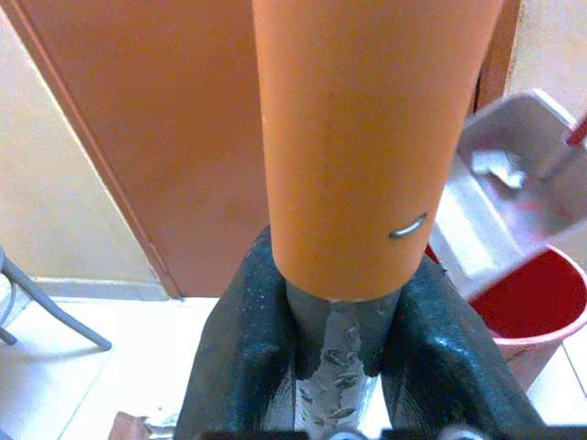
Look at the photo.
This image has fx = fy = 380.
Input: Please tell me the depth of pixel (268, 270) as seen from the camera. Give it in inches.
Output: Its depth is about 2.7 in.
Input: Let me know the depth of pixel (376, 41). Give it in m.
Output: Estimated at 0.042 m.
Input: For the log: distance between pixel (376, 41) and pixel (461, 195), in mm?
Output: Just about 637 mm.
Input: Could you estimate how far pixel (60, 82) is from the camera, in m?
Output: Close to 0.769 m.
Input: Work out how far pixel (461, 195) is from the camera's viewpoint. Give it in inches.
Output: It's 24.4 in away.
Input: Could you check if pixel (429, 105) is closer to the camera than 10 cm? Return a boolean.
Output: true
